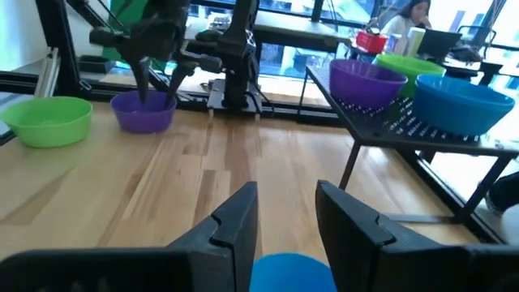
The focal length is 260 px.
Which way across the photo must the purple plastic bowl at (366, 85) be dragged so that it reaches the blue bowl at (460, 106)? Answer right or left. Answer: Right.
Would advancing the gripper 400 mm along its pointing direction leave the fingertips short of the point level with the blue bowl at (460, 106)? Answer: Nope.
Which horizontal direction in the frame leads the purple plastic bowl at (366, 85) to the round bowl at (285, 272)? Answer: Left.
To head to the blue bowl at (460, 106), should the round bowl at (285, 272) move down or up in the image? Answer: Up.
To place the purple plastic bowl at (366, 85) at the round bowl at (285, 272), would a person move it down or up in the picture? Answer: Down.
